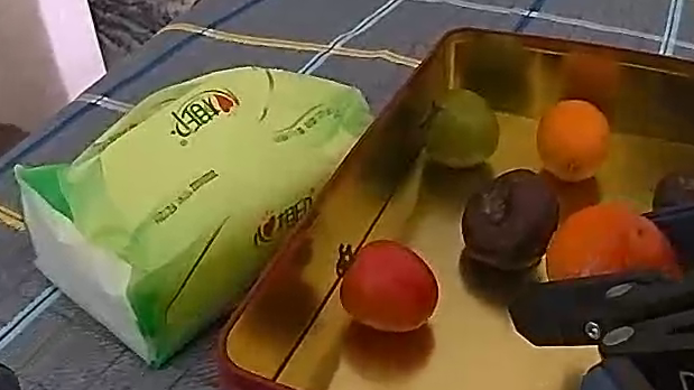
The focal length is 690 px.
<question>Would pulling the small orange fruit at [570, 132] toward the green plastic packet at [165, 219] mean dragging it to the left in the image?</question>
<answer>yes</answer>
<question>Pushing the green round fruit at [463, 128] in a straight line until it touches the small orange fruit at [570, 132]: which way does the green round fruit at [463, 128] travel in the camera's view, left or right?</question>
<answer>right</answer>
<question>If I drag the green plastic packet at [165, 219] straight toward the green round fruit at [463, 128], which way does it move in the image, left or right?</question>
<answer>right</answer>
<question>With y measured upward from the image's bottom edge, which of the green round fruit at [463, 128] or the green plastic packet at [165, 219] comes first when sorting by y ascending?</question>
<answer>the green plastic packet</answer>
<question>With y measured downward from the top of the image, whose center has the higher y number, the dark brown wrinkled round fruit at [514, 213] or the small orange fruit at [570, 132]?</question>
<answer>the dark brown wrinkled round fruit</answer>
